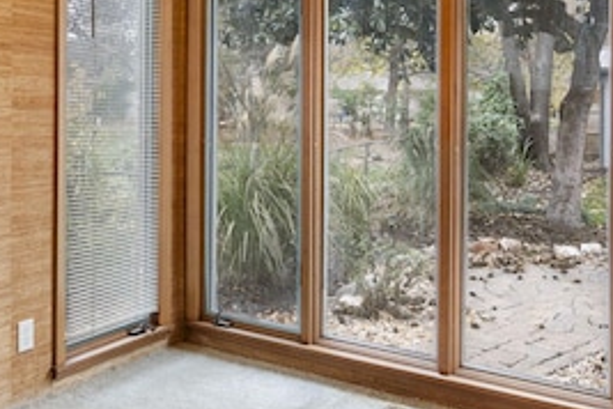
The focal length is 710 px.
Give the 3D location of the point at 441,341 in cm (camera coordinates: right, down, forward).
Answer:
(59, 59, 330)

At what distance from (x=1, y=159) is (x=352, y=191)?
1654 mm

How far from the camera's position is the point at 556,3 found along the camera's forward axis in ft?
9.67

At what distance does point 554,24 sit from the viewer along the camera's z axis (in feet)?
9.72

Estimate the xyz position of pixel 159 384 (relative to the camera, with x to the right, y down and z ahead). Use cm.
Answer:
(-70, 82, 340)

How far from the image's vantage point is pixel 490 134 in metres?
3.17

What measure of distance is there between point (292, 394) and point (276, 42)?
5.66 ft

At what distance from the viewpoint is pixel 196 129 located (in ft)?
12.6

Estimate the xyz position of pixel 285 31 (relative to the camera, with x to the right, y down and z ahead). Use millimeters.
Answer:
(-112, -911, 3611)

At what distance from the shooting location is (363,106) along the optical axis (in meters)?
3.48

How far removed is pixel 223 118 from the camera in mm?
3852

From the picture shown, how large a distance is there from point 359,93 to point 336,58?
0.22 m

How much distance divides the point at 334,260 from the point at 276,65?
105 cm

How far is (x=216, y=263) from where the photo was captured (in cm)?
397

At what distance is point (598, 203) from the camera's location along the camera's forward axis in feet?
9.74

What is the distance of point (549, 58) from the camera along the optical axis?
118 inches

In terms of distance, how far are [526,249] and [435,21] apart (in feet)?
3.54

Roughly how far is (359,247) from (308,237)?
0.26 m
